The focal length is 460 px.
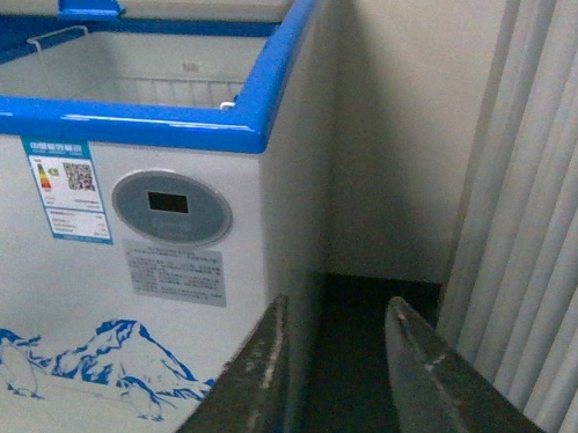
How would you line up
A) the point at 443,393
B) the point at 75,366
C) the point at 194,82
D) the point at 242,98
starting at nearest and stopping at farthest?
the point at 443,393 < the point at 242,98 < the point at 75,366 < the point at 194,82

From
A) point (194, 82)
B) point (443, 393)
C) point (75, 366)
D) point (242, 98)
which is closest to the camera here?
point (443, 393)

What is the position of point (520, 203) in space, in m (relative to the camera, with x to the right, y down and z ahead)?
(0.344, -0.020, 0.676)

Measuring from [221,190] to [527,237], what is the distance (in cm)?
46.0

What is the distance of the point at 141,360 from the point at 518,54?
2.151 ft

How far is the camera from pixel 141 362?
0.54 meters

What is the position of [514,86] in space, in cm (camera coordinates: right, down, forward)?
(33.3, -19.2, 66.7)

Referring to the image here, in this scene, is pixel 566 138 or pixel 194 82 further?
pixel 194 82

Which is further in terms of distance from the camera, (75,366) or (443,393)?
(75,366)

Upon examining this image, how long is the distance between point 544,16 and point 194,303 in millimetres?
582

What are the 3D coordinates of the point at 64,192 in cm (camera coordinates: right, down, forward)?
(-20.9, -2.2, 43.0)

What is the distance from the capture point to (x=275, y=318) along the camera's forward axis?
0.09 metres

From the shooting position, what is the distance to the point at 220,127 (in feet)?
1.21

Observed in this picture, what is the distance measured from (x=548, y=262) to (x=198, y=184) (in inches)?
18.03

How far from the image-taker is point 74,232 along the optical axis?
0.45 m

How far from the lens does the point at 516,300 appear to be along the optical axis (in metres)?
0.69

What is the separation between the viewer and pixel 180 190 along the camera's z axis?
0.40 metres

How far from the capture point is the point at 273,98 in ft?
1.32

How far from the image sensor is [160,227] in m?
0.43

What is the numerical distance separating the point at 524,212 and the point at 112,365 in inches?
23.44

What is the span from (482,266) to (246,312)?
0.48 meters

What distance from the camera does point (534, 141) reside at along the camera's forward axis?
0.63 m

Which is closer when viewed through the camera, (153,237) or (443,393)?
(443,393)
